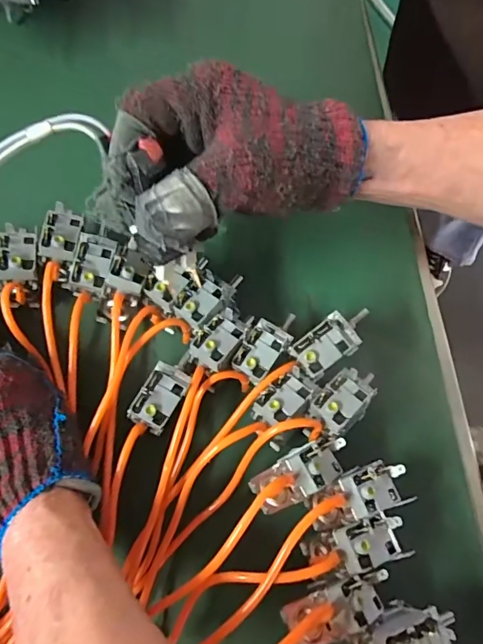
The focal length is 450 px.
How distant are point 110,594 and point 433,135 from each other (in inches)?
11.83

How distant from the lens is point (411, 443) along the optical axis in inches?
12.20

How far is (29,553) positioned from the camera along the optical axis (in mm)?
216

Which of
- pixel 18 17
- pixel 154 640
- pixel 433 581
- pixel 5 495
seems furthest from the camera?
pixel 18 17

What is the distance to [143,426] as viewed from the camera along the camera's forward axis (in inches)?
10.89

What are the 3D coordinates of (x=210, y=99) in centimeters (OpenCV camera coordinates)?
(-1.6, -11.7, 23.8)

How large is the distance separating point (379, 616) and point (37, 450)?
0.204 metres

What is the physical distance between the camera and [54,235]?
0.986 ft

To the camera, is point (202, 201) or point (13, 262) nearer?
point (202, 201)

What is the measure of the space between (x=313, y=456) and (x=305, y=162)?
16.2cm

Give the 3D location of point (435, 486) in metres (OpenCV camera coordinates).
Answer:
(0.129, 0.109, 0.300)

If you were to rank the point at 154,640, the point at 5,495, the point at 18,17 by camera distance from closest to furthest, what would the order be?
1. the point at 154,640
2. the point at 5,495
3. the point at 18,17

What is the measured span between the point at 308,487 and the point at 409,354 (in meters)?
0.135

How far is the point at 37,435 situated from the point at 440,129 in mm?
294

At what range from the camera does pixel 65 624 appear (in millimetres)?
191

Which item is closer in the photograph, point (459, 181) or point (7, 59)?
point (459, 181)

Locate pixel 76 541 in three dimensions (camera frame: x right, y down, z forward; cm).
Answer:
(-7.9, 10.5, 21.8)

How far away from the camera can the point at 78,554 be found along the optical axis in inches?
8.39

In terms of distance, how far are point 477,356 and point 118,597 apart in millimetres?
1327

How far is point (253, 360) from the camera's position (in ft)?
0.921

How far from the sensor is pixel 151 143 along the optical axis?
0.790ft

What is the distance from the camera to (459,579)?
0.900ft

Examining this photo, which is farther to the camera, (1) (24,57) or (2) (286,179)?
(1) (24,57)
